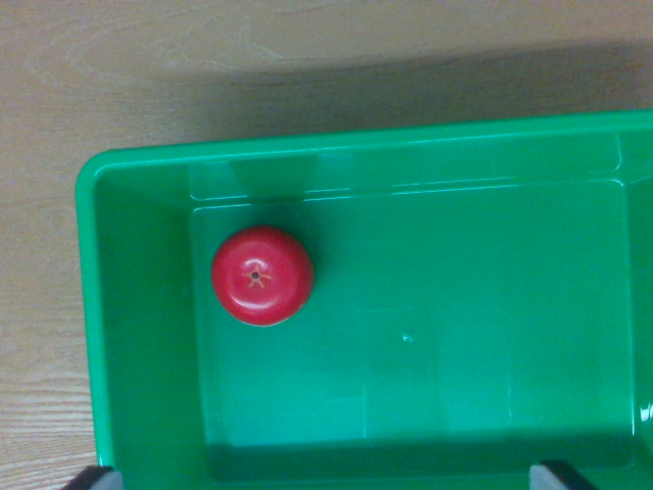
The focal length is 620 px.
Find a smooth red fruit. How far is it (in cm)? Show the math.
Pixel: (261, 270)
Edge pixels: (217, 297), (306, 253)
Apparent span = √((306 − 217)² + (297 − 253)²) = 99 px
Actual span ≈ 7.1 cm
Depth = focal length × actual span ÷ apparent span = 620 × 7.1 ÷ 99 = 44.5 cm
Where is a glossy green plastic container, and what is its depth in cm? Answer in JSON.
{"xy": [467, 344], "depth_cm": 49.5}
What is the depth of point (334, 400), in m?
0.504
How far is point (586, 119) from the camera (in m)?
0.353
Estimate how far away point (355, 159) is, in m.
0.396
